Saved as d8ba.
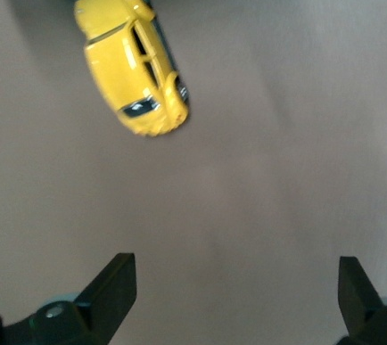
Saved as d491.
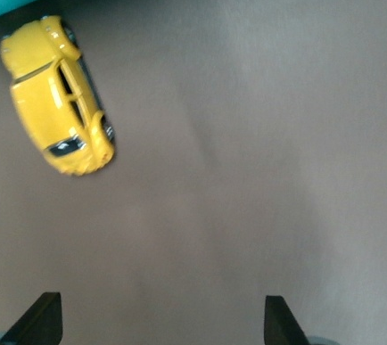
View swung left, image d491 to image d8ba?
yes
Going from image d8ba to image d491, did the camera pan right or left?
right
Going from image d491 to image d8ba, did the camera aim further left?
yes
